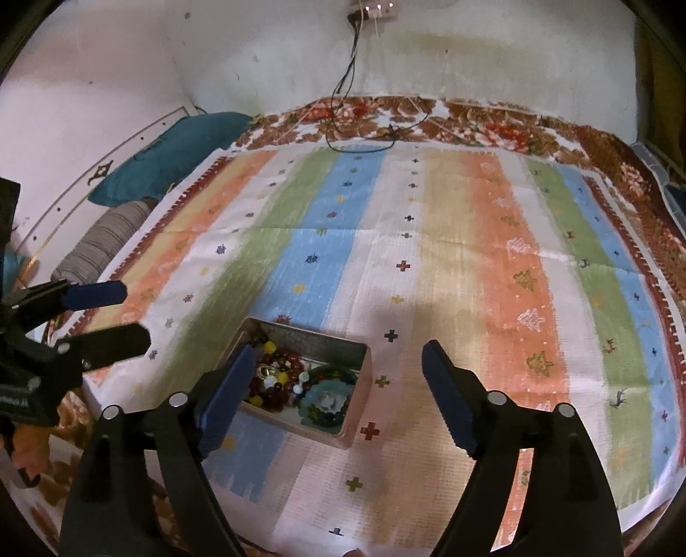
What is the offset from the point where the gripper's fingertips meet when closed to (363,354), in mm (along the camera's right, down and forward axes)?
(19, 36, 120)

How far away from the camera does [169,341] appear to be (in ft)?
1.090

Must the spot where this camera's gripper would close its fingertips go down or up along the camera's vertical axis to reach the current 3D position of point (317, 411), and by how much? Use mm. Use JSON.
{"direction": "down", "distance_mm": 102}

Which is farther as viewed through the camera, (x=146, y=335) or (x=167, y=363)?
(x=167, y=363)

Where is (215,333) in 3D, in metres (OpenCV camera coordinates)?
(-0.178, 0.076, 0.335)

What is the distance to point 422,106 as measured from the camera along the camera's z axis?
737mm

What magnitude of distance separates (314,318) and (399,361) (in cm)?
12.2

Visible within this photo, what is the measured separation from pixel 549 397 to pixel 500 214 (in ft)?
1.113

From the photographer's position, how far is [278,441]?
23.1 cm

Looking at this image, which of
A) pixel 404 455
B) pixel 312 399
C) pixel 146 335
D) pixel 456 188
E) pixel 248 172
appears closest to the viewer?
pixel 146 335

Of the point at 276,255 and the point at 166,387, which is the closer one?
the point at 166,387

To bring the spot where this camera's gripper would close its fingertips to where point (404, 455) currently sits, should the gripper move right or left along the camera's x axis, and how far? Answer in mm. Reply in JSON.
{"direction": "right", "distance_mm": 59}

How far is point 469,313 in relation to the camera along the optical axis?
0.305 metres

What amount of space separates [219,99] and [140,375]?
1246 mm

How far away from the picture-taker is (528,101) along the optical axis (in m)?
0.619

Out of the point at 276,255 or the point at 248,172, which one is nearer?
the point at 276,255

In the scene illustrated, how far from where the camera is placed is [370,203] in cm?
48.7

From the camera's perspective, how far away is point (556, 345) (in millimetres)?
246

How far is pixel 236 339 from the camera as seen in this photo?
0.859 ft

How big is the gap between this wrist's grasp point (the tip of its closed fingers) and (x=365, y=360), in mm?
102

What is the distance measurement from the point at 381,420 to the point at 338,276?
0.209m

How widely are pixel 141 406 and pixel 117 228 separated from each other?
56.0cm

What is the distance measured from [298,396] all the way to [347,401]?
2.11 inches

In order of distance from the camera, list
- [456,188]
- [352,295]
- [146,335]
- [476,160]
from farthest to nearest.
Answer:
[476,160] > [456,188] > [352,295] > [146,335]

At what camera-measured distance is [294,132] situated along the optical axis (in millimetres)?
819

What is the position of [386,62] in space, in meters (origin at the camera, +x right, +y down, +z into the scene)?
(0.161, -0.793, 0.708)

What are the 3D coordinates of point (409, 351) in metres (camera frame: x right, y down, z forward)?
(0.077, 0.082, 0.286)
